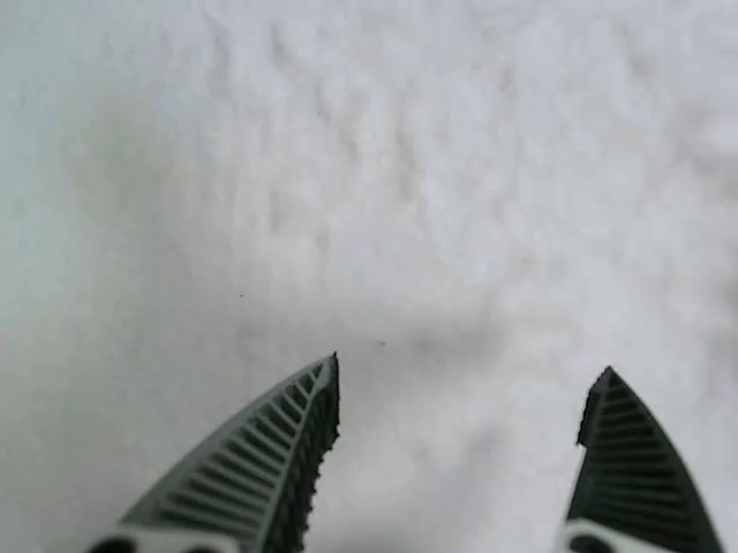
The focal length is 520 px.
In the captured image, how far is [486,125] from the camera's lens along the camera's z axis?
0.157 m

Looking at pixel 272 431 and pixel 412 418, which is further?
pixel 412 418

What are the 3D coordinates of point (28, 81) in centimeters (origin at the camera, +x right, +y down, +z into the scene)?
(-12.7, -7.3, 19.4)

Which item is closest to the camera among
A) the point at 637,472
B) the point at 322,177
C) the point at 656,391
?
the point at 637,472

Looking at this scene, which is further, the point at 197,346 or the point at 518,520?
the point at 197,346

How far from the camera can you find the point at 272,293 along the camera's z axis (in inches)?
6.65

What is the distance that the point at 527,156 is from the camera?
154mm

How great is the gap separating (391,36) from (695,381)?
13.4 cm

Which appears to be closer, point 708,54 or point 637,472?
point 637,472

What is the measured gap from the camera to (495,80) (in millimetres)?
157

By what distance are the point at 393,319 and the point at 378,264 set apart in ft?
0.058

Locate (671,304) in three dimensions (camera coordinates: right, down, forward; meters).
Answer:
(0.083, 0.007, 0.143)

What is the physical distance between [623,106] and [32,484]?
0.231 m

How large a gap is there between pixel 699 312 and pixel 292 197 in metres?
0.123

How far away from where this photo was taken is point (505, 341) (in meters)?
0.153

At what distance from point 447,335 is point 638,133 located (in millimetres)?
79

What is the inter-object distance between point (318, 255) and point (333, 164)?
0.030m

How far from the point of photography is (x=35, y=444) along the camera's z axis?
186 millimetres

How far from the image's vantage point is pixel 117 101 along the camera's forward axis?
0.606 ft

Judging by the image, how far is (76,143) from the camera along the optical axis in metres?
0.188

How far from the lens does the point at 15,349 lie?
0.189m

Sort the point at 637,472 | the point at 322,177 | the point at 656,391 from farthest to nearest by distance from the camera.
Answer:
the point at 322,177
the point at 656,391
the point at 637,472

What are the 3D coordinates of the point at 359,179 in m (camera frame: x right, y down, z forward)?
(-0.004, -0.031, 0.164)
